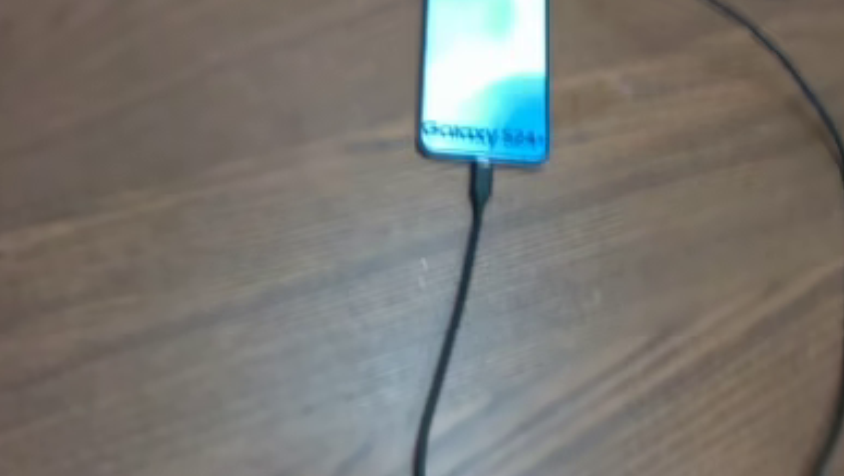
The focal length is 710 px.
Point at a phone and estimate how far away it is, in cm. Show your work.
Location: (480, 121)
Opposite edges: (424, 43), (546, 43)
Apparent span = 546 - 424 = 122 px
Physical span ≈ 7.4 cm
Depth = focal length · physical span / apparent span = 710 · 7.4 / 122 = 43.1 cm
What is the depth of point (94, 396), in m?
0.339
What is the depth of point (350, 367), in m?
0.365
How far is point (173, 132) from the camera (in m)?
0.380
